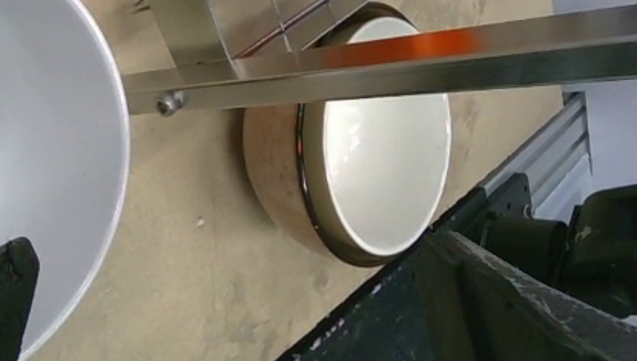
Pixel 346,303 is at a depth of 437 mm.
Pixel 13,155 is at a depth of 184 mm.
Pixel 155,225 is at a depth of 306 mm.
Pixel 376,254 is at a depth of 325 mm.
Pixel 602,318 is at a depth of 100 mm.
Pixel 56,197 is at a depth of 181 mm.
